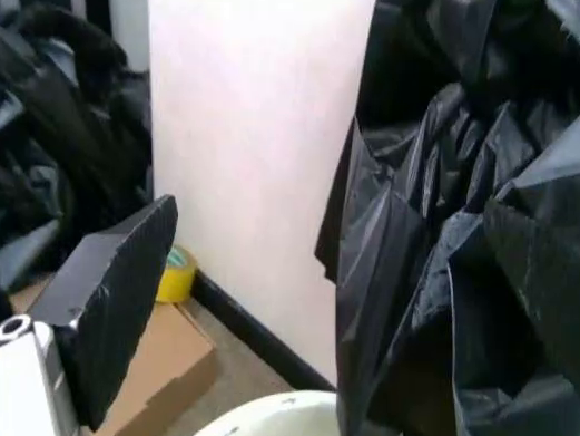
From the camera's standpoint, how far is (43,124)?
0.601m

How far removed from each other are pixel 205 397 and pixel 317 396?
0.361 metres

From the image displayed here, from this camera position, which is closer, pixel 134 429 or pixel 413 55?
pixel 413 55

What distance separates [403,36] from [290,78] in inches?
8.09

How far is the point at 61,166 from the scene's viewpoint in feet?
2.094

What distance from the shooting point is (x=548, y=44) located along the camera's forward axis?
19.8cm

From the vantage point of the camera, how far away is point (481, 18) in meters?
0.201

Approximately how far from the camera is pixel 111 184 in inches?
28.13

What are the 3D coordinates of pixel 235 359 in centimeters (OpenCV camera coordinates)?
(-9.4, 18.3, 63.3)

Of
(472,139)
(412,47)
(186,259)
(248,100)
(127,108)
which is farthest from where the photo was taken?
(127,108)

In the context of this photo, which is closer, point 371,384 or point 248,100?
point 371,384

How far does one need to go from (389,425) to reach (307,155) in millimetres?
304

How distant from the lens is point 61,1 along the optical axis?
35.62 inches

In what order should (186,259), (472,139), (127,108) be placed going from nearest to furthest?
(472,139), (186,259), (127,108)

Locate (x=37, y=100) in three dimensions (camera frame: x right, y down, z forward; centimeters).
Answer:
(-41.5, -14.4, 58.4)

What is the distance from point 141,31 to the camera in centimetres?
90.1

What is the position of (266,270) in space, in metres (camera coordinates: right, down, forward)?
(-0.037, 0.063, 0.586)

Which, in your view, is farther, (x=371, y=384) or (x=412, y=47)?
(x=412, y=47)

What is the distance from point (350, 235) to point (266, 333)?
15.40 inches

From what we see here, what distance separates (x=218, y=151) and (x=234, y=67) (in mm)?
110

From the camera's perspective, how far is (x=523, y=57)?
0.671ft

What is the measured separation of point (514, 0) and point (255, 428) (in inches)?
10.04

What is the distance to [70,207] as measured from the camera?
2.094ft
